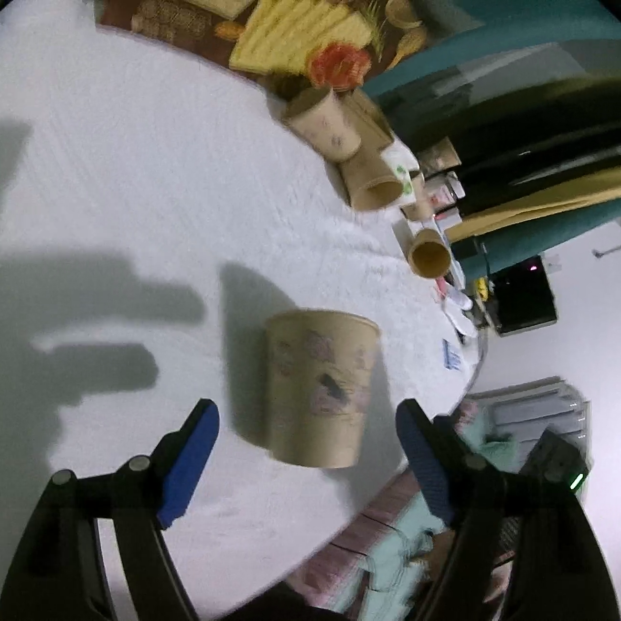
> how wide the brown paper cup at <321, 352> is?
60mm.
